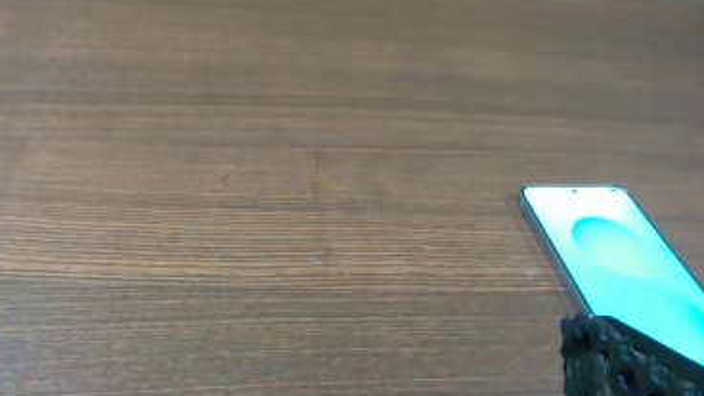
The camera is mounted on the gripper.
the phone left or right of hand - right
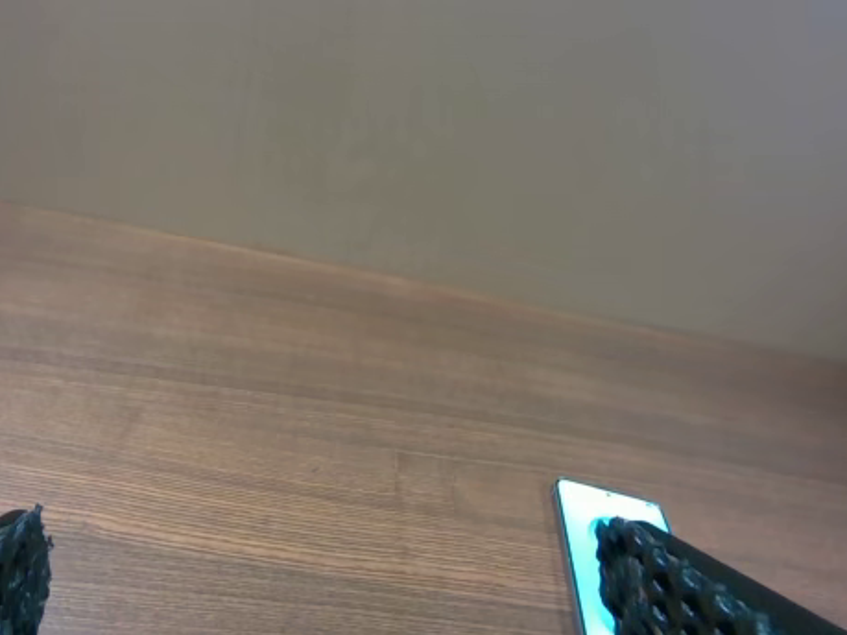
the phone left or right of hand - right
